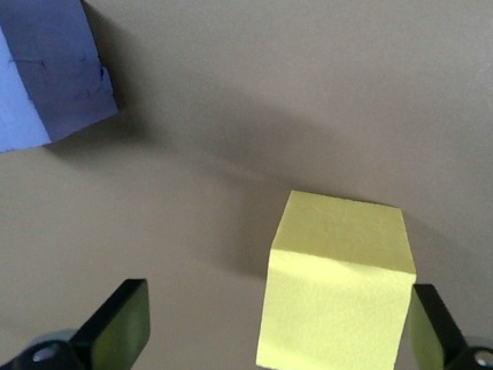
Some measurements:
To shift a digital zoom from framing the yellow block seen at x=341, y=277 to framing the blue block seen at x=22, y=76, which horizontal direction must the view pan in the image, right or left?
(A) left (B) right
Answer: (A)
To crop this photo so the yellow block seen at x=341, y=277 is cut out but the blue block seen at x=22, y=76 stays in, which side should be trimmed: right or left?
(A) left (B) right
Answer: (B)
